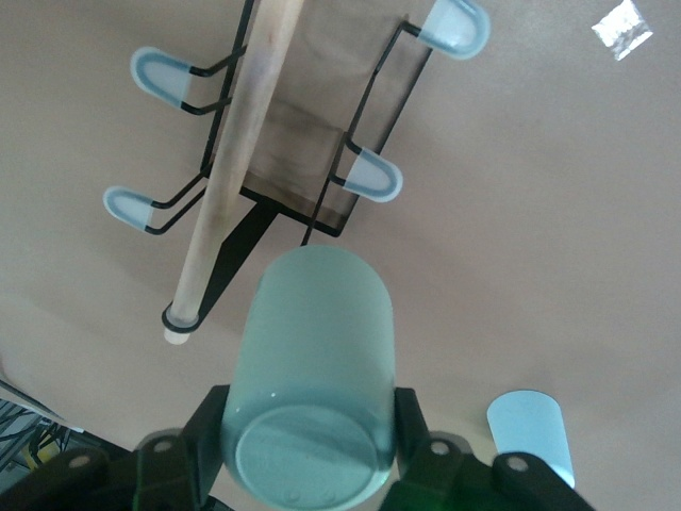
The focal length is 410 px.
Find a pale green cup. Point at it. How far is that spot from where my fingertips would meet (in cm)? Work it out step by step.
Where the fingertips would meet: pixel (316, 407), depth ~ 16.4 cm
Pale green cup: pixel (309, 437), depth ~ 12.6 cm
Ahead = object depth - fingertip depth = 12.6 - 16.4 = -3.8 cm
Right of the fingertips ~ 0.0 cm
Down from the fingertips ~ -0.5 cm
Distance = sqrt(ahead**2 + right**2 + down**2) = sqrt((-3.8)**2 + 0.0**2 + (-0.5)**2) = 3.8 cm
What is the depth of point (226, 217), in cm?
18.1
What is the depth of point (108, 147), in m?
0.360
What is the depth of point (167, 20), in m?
0.303
